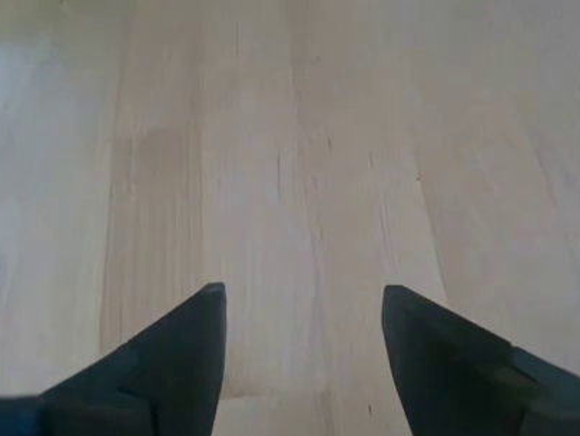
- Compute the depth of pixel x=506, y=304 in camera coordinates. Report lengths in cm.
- 17 cm
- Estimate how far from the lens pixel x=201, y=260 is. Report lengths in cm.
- 19 cm
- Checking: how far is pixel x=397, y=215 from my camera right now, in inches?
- 7 in
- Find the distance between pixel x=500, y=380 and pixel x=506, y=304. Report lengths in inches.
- 4 in
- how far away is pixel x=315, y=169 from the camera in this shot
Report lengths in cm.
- 20 cm
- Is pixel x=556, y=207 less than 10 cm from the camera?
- no
